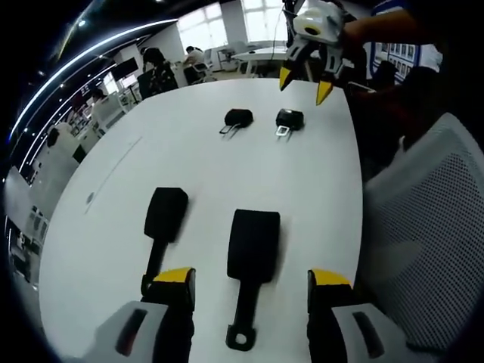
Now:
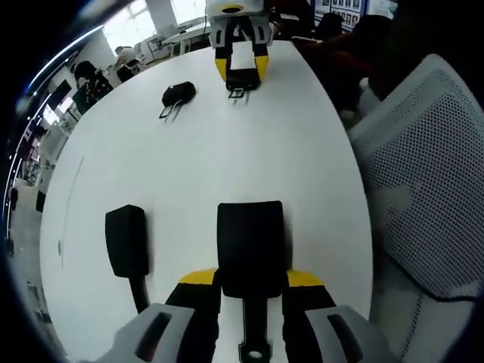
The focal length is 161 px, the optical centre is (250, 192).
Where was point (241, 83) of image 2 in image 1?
[288, 123]
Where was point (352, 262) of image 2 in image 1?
hidden
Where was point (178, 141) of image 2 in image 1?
[229, 156]
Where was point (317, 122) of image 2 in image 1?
[340, 170]
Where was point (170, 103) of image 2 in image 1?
[230, 124]
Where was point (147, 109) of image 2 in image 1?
[208, 119]
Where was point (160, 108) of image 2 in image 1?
[221, 125]
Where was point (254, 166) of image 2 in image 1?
[280, 191]
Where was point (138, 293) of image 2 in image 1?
[156, 255]
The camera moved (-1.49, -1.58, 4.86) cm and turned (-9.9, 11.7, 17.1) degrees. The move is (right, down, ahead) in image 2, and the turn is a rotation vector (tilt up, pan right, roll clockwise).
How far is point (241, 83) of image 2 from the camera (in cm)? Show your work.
In image 1: (288, 123)
Lens distortion: too large to triangulate
Depth by eye ~ 20.4 cm
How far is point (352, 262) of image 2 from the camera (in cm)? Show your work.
In image 1: hidden, so can't triangulate
Depth by eye ~ 11.7 cm
